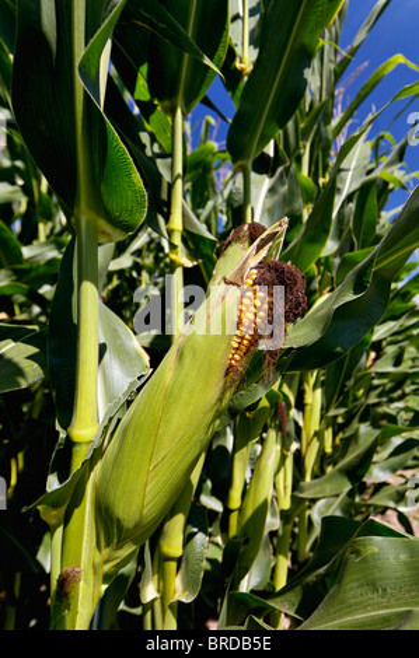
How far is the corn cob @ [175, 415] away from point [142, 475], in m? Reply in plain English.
Between the corn cob @ [175, 415] and point [142, 475], the distance is 0.045 m.

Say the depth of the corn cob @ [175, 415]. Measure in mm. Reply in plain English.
The corn cob @ [175, 415] has a depth from the camera of 342 mm.

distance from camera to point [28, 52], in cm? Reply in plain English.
Relative to the camera, point [28, 52] sits at a depth of 34.6 cm.

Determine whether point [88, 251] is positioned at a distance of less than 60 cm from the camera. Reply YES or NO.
YES

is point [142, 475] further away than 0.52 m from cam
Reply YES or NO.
NO

